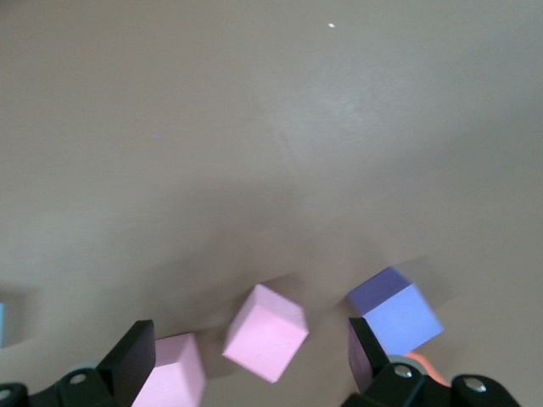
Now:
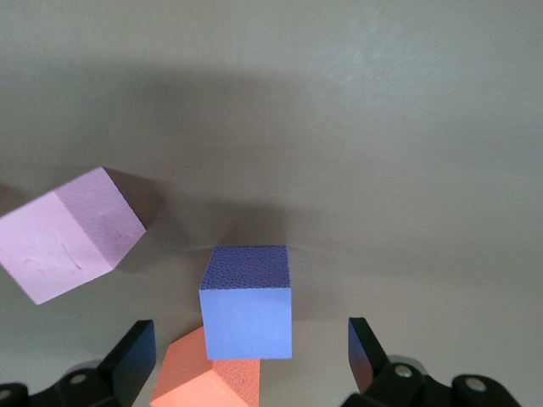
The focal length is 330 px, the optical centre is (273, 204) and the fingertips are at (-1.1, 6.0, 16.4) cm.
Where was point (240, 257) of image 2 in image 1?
[368, 288]
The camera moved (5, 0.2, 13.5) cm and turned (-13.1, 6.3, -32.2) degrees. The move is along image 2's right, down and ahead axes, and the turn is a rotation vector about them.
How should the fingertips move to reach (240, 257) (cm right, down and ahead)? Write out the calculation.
Same point in image 1: (368, 288)
Lens distortion: small
Corrected for the turn = (368, 288) rotated by (13.1, -6.3, 32.2) degrees = (293, 239)
Disparity in x = 293 - 240 = 53 px
Pixels from centre = 293 - 273 = 20 px
Depth = (focal length · move right - pixels from centre · move ahead) / disparity = (330 · 5 - 20 · 13.5) / 53 = (1650 - 270) / 53 = 1380 / 53 = 26.0 cm
Right of the camera = (x - centre x) · depth / focal length = (240 - 273) · 26.0 / 330 = -2.6 cm
Down from the camera = (y - centre y) · depth / focal length = (257 - 204) · 26.0 / 330 = 4.2 cm
From the fingertips = (right, down, depth) - fingertips = (-2.6, 4.2, 26.0) - (-1.1, 6.0, 16.4) = (-1.5, -1.8, 9.6) cm
Between the fingers? no
